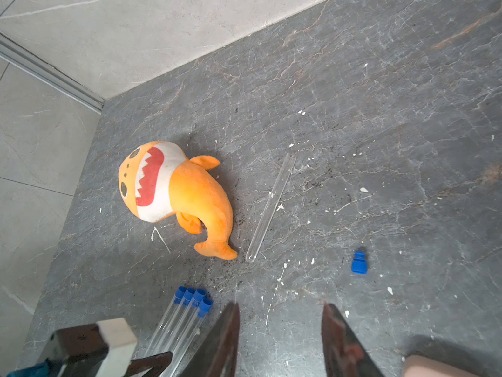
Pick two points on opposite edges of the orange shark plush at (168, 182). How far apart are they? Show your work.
Physical size ≈ 18.6 cm
Opposite edges: (126, 158), (232, 220)
Size in pixels = √((232 - 126)² + (220 - 158)²) = 123 px
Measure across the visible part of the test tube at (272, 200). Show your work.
Physical size ≈ 15.2 cm
Opposite edges: (248, 261), (291, 155)
Size in pixels = √((291 - 248)² + (261 - 155)²) = 114 px
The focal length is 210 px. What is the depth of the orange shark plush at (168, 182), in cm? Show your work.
Distance from the camera = focal length · physical size / size in pixels = 210 · 18.6 / 123 = 31.8 cm
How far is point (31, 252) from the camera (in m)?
0.523
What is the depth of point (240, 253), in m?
0.303
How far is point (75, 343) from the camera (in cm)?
14.5
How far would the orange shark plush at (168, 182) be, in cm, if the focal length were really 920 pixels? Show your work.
Distance from the camera = focal length · physical size / size in pixels = 920 · 18.6 / 123 = 139.1 cm
